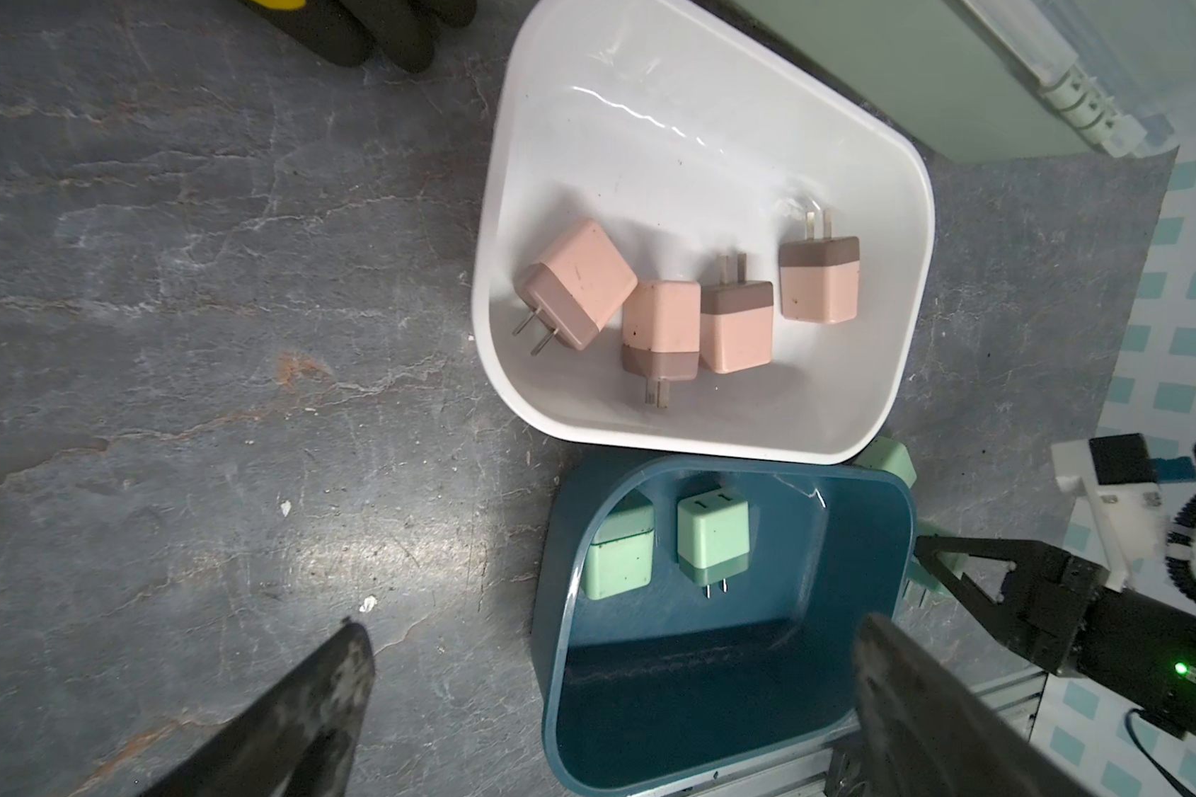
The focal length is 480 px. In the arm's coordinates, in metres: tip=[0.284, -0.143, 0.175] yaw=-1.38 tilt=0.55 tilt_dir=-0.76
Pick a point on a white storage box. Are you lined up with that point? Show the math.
White storage box: at (664, 132)
Spot straight below the gripper: (461, 456)
Error right in the image ≈ 0.111 m
Error up in the image ≈ 0.155 m
Image right, in the arm's axes = (cos(yaw), sin(yaw)) = (cos(-1.38), sin(-1.38)) = (0.190, -0.982)
Image up, in the arm's axes = (-sin(yaw), cos(yaw)) = (0.982, 0.190)
Move = error right · image right + error up · image up = 0.111 · (0.190, -0.982) + 0.155 · (0.982, 0.190) = (0.173, -0.080) m
Target = tip + move = (0.284, -0.143) + (0.173, -0.080) = (0.457, -0.223) m
Length of the move = √(0.173² + (-0.080)²) = 0.191 m
Lined up (within 0.02 m)? 0.191 ≥ 0.02, so no
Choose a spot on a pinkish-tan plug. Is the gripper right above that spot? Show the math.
Pinkish-tan plug: at (659, 352)
Spot straight below the gripper: (461, 456)
Error right in the image ≈ 0.092 m
Error up in the image ≈ 0.047 m
Image right, in the arm's axes = (cos(yaw), sin(yaw)) = (cos(-1.38), sin(-1.38)) = (0.190, -0.982)
Image up, in the arm's axes = (-sin(yaw), cos(yaw)) = (0.982, 0.190)
Move = error right · image right + error up · image up = 0.092 · (0.190, -0.982) + 0.047 · (0.982, 0.190) = (0.064, -0.081) m
Target = tip + move = (0.284, -0.143) + (0.064, -0.081) = (0.348, -0.224) m
Length of the move = √(0.064² + (-0.081)²) = 0.103 m
Lined up (within 0.02 m)? 0.103 ≥ 0.02, so no
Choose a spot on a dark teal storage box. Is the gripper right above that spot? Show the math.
Dark teal storage box: at (683, 683)
Spot straight below the gripper: (461, 456)
Error right in the image ≈ 0.130 m
Error up in the image ≈ -0.156 m
Image right, in the arm's axes = (cos(yaw), sin(yaw)) = (cos(-1.38), sin(-1.38)) = (0.190, -0.982)
Image up, in the arm's axes = (-sin(yaw), cos(yaw)) = (0.982, 0.190)
Move = error right · image right + error up · image up = 0.130 · (0.190, -0.982) + (-0.156) · (0.982, 0.190) = (-0.128, -0.157) m
Target = tip + move = (0.284, -0.143) + (-0.128, -0.157) = (0.156, -0.300) m
Length of the move = √((-0.128)² + (-0.157)²) = 0.203 m
Lined up (within 0.02 m)? 0.203 ≥ 0.02, so no
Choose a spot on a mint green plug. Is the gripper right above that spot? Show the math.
Mint green plug: at (711, 515)
Spot straight below the gripper: (461, 456)
Error right in the image ≈ 0.141 m
Error up in the image ≈ -0.047 m
Image right, in the arm's axes = (cos(yaw), sin(yaw)) = (cos(-1.38), sin(-1.38)) = (0.190, -0.982)
Image up, in the arm's axes = (-sin(yaw), cos(yaw)) = (0.982, 0.190)
Move = error right · image right + error up · image up = 0.141 · (0.190, -0.982) + (-0.047) · (0.982, 0.190) = (-0.019, -0.147) m
Target = tip + move = (0.284, -0.143) + (-0.019, -0.147) = (0.265, -0.290) m
Length of the move = √((-0.019)² + (-0.147)²) = 0.148 m
Lined up (within 0.02 m)? 0.148 ≥ 0.02, so no
